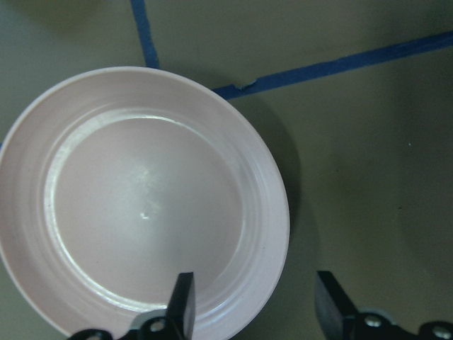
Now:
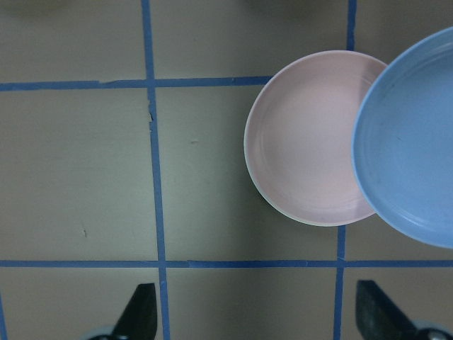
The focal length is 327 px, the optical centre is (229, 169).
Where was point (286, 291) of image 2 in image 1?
out of view
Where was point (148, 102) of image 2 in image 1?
out of view
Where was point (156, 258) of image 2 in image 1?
out of view
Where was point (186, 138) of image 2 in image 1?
out of view
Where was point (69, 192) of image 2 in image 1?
out of view
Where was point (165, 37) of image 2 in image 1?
out of view
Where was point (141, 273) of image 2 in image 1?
out of view
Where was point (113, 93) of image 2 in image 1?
out of view
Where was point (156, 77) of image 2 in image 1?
out of view
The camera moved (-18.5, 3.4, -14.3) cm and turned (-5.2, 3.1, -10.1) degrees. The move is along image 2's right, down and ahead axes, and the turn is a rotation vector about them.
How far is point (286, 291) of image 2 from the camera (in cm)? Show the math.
Same point in image 1: out of view, so can't triangulate
Depth ≈ 45.7 cm
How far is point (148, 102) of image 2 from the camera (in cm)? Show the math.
Same point in image 1: out of view, so can't triangulate
Depth ≈ 41.6 cm
